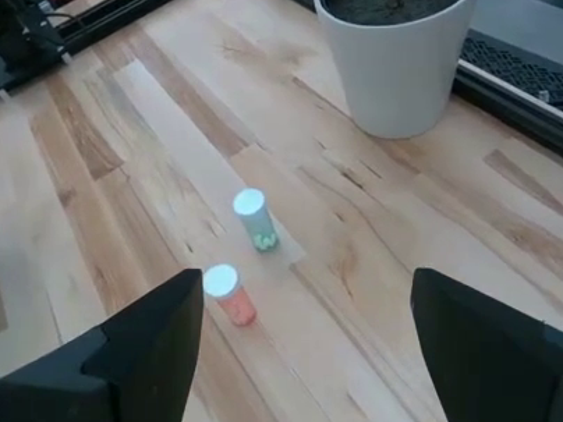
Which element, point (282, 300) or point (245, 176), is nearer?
point (282, 300)

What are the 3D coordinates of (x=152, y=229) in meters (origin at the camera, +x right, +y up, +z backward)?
(-0.129, -0.018, -0.453)

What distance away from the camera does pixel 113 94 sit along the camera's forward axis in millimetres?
611

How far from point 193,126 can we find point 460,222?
31.4cm

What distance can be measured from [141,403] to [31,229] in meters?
0.488

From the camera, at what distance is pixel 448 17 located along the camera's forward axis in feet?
1.110

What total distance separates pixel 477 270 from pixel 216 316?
21.1 cm

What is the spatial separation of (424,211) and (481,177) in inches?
2.40

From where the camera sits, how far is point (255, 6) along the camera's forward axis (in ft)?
2.185

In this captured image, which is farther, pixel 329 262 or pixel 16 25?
pixel 16 25

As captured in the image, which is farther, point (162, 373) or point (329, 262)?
point (329, 262)

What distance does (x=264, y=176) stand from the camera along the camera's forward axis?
46.4cm

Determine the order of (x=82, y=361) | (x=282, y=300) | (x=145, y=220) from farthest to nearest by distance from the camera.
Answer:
1. (x=145, y=220)
2. (x=282, y=300)
3. (x=82, y=361)

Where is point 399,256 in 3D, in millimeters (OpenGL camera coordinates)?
(96, -38, -380)

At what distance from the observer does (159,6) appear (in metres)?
0.732

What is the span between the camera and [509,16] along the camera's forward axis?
1869 mm

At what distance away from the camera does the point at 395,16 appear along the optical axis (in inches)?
14.91

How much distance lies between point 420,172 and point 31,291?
0.390 metres

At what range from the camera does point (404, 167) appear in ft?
1.421

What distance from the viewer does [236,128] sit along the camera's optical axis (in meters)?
0.515

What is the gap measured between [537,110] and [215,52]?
0.398m

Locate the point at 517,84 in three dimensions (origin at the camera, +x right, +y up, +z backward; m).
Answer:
(0.427, 0.230, -0.836)

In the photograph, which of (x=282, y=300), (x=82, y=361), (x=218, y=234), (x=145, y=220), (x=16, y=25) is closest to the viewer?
(x=82, y=361)
